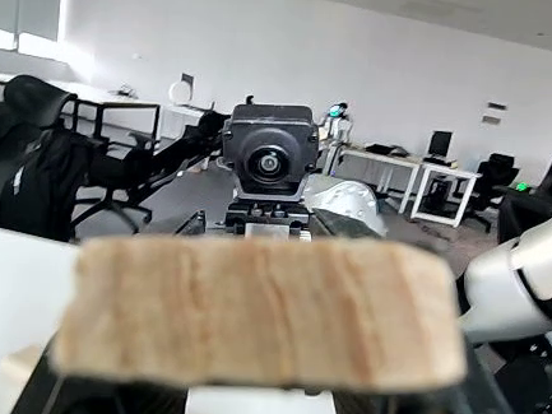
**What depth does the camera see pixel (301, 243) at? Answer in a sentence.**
Along the camera's viewing axis, pixel (301, 243) is 6.2 cm out.

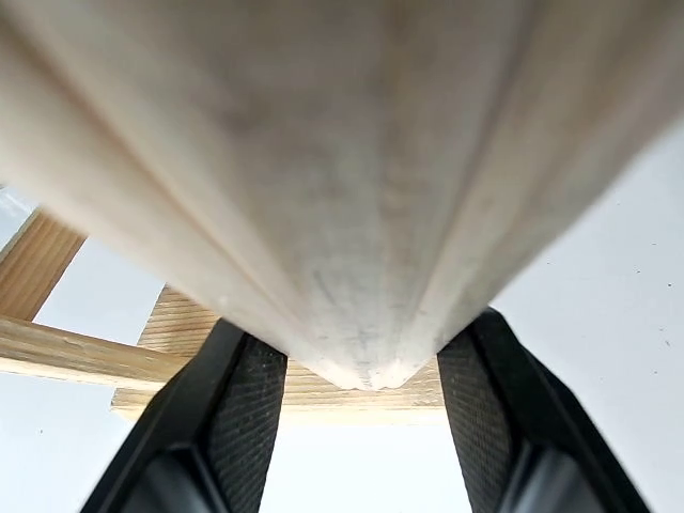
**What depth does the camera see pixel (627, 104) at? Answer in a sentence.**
Along the camera's viewing axis, pixel (627, 104) is 3.8 cm out.

